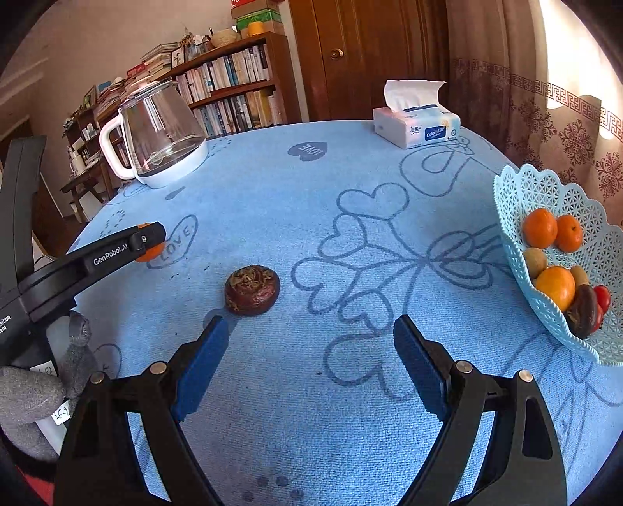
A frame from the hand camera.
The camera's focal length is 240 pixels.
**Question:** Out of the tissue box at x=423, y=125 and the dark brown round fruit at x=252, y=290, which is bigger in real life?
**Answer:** tissue box

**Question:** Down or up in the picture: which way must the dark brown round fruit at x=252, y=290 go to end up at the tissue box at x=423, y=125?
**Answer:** up

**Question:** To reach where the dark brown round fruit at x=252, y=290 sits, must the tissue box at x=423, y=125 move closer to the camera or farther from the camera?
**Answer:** closer

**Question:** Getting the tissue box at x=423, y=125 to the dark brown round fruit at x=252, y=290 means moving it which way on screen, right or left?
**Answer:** left

